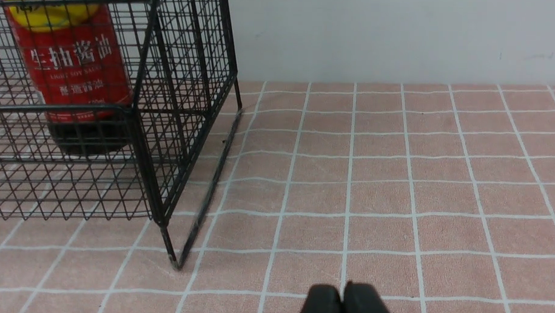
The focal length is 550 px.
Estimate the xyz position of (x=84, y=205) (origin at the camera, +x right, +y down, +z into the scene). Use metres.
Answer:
(-0.143, 0.037, 0.424)

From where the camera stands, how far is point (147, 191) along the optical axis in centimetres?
31.2

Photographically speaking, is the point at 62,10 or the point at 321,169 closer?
the point at 62,10

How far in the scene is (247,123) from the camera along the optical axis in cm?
52.2

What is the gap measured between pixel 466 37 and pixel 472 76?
43 millimetres

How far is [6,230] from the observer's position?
40.8cm

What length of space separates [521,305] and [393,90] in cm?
30.0

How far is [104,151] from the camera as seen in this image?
1.453 ft

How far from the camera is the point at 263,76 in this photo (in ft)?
1.971

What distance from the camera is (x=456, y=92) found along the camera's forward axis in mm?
547

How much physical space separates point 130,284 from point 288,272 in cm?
9.8

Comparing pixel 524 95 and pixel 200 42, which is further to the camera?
pixel 524 95

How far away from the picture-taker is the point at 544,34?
51.7 centimetres

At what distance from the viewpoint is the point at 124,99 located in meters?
0.429

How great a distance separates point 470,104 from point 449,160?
10.7 centimetres

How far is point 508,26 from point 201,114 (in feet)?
1.000

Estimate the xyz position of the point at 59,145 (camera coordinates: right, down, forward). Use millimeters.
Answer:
(-167, -8, 442)

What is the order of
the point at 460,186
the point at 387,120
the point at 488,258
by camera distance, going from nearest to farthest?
the point at 488,258 → the point at 460,186 → the point at 387,120

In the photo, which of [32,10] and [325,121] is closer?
[32,10]

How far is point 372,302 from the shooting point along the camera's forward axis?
101 mm

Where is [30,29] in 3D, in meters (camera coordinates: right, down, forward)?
(-0.161, -0.083, 0.382)

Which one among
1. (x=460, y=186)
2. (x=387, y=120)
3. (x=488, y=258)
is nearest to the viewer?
(x=488, y=258)

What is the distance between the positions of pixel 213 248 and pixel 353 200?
108mm
